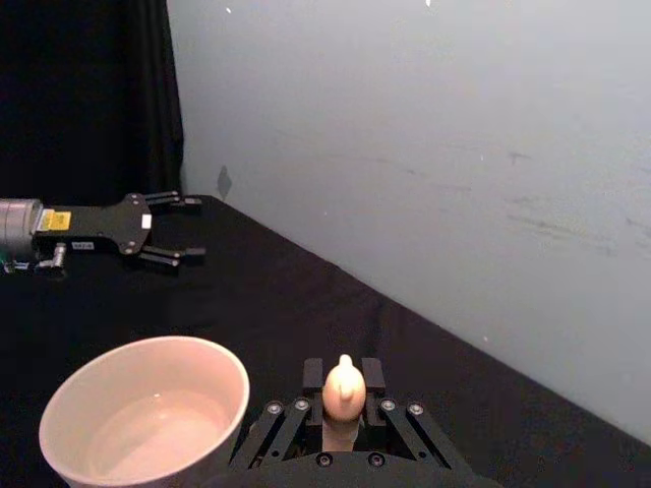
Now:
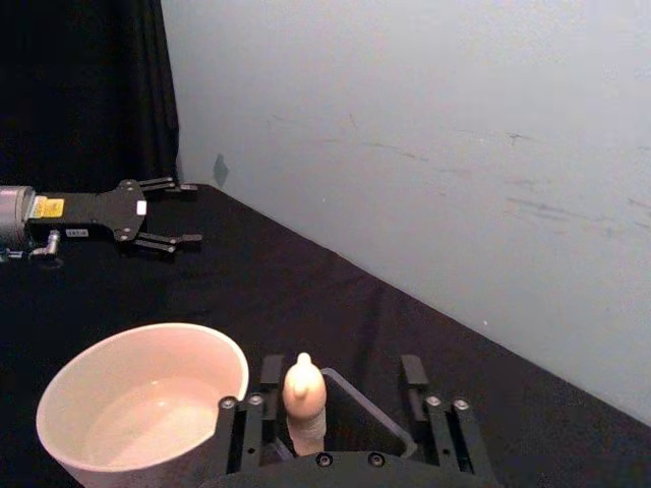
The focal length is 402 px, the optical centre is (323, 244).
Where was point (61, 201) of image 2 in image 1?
[68, 214]
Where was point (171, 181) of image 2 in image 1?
[176, 195]
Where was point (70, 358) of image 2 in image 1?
[73, 369]
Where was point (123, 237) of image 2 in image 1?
[128, 250]
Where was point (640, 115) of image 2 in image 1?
[637, 137]
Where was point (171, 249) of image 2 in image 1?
[175, 263]
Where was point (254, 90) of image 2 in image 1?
[259, 105]
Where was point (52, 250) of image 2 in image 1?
[58, 263]
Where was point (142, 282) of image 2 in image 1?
[145, 293]
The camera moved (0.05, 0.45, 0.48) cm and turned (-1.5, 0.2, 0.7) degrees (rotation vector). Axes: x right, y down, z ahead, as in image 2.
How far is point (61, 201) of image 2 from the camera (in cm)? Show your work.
In image 1: (68, 214)
Lens distortion: small
Corrected for the turn = (68, 214) rotated by (1.5, -0.2, -0.7) degrees = (65, 206)
Disparity in y = 206 - 201 = 5 px, too small to triangulate
Depth by eye: about 37.2 cm
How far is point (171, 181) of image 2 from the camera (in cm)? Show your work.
In image 1: (176, 195)
Lens distortion: small
Corrected for the turn = (176, 195) rotated by (1.5, -0.2, -0.7) degrees = (173, 186)
Disparity in y = 186 - 181 = 5 px, too small to triangulate
Depth by eye: about 43.4 cm
